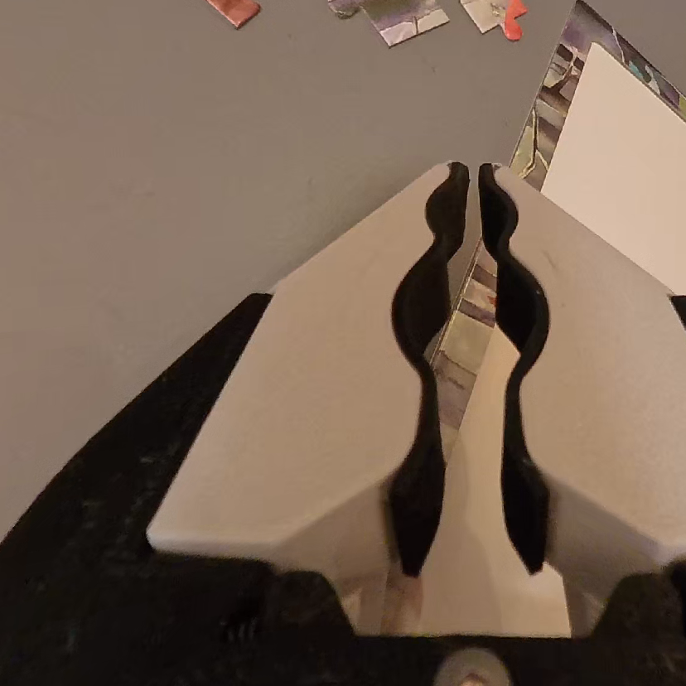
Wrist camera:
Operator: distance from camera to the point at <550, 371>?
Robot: about 8.1 centimetres
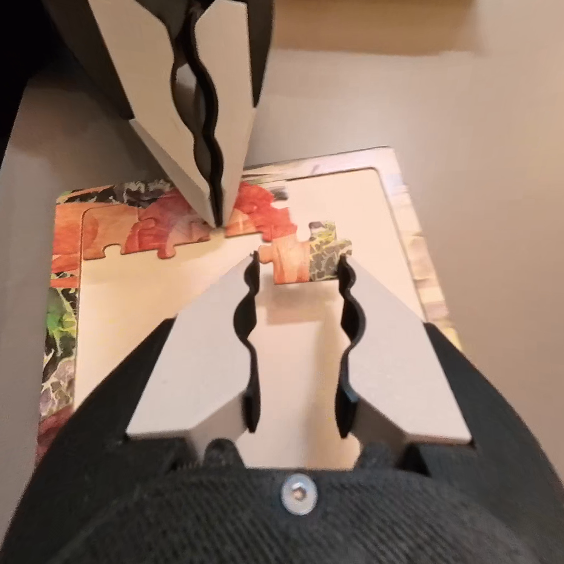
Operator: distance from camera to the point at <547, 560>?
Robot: about 4.3 centimetres
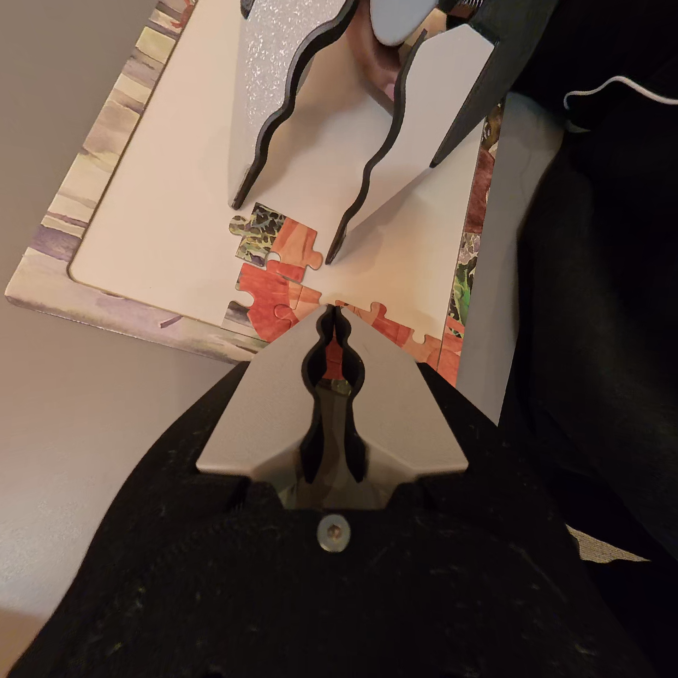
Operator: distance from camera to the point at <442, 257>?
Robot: about 19.0 centimetres
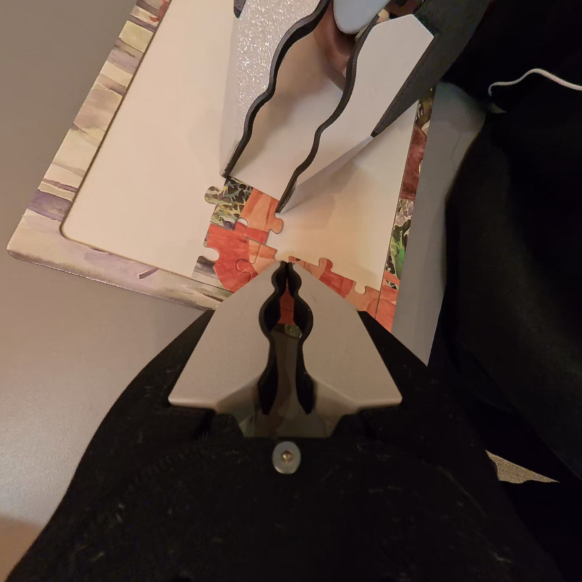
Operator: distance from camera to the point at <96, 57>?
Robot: about 12.8 centimetres
